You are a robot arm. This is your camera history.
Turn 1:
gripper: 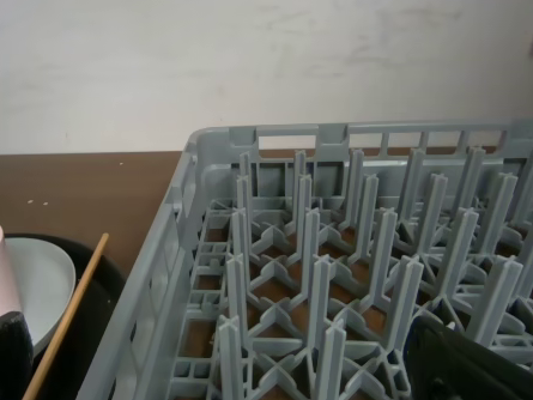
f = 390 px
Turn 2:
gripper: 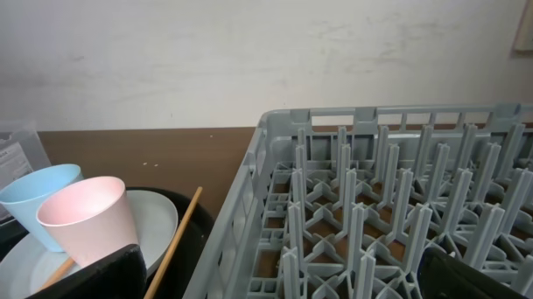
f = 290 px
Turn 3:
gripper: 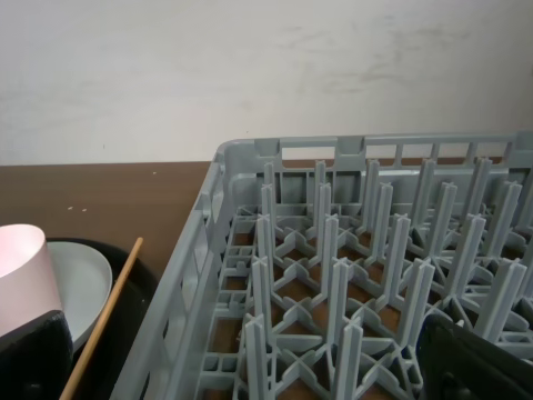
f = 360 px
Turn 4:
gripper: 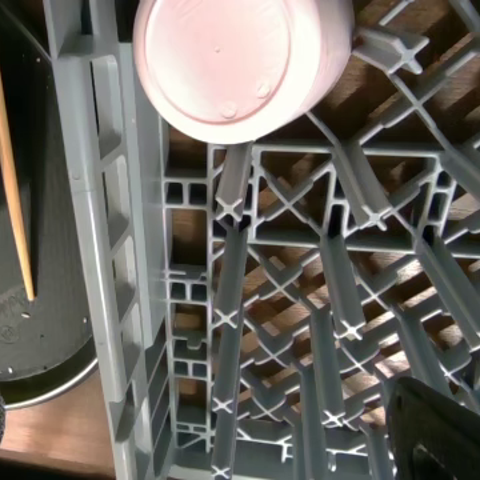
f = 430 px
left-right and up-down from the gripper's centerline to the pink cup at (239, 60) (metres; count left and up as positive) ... -0.015, +0.066
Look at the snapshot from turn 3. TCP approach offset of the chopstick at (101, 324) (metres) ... 0.155
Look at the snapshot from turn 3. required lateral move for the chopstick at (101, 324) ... left
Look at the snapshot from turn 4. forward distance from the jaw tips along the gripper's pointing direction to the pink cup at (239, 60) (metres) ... 0.065
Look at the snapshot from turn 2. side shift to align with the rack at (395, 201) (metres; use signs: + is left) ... -0.124
